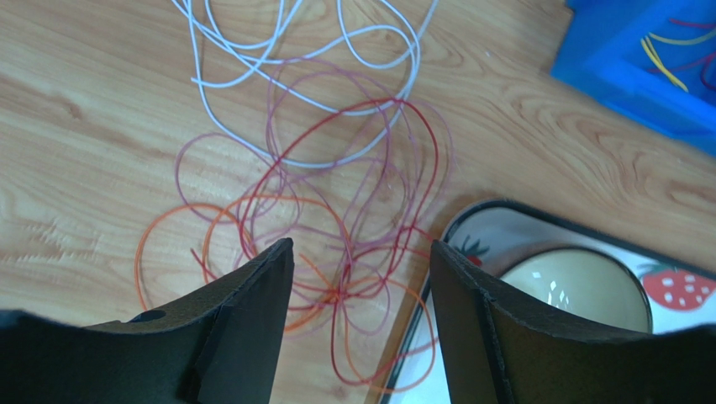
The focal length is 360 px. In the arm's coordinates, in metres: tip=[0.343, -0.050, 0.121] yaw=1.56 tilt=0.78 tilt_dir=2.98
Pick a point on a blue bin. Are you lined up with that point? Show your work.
Blue bin: at (602, 63)
Going straight down, the gripper lands at: (339, 212)
Offset right in the picture ≈ 0.149 m
Offset up in the picture ≈ 0.096 m
Picture right, in the arm's axes = (cos(yaw), sin(yaw)) = (cos(1.56), sin(1.56)) = (0.011, 1.000)
Picture up, in the arm's axes = (-sin(yaw), cos(yaw)) = (-1.000, 0.011)
Move = offset right × picture right + offset up × picture up = 0.149 × (0.011, 1.000) + 0.096 × (-1.000, 0.011) = (-0.094, 0.150) m
New position = tip + move = (0.343, -0.050) + (-0.094, 0.150) = (0.249, 0.100) m
Length of the move = √((-0.094)² + 0.150²) = 0.177 m
Lined up (within 0.02 m)? 0.177 ≥ 0.02, so no
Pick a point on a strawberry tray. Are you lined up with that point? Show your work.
Strawberry tray: at (501, 231)
Going straight down, the gripper lands at: (339, 212)
Offset right in the picture ≈ 0.124 m
Offset up in the picture ≈ -0.015 m
Picture right, in the arm's axes = (cos(yaw), sin(yaw)) = (cos(1.56), sin(1.56)) = (0.011, 1.000)
Picture up, in the arm's axes = (-sin(yaw), cos(yaw)) = (-1.000, 0.011)
Move = offset right × picture right + offset up × picture up = 0.124 × (0.011, 1.000) + (-0.015) × (-1.000, 0.011) = (0.016, 0.124) m
New position = tip + move = (0.343, -0.050) + (0.016, 0.124) = (0.359, 0.074) m
Length of the move = √(0.016² + 0.124²) = 0.125 m
Lined up (within 0.02 m)? 0.125 ≥ 0.02, so no
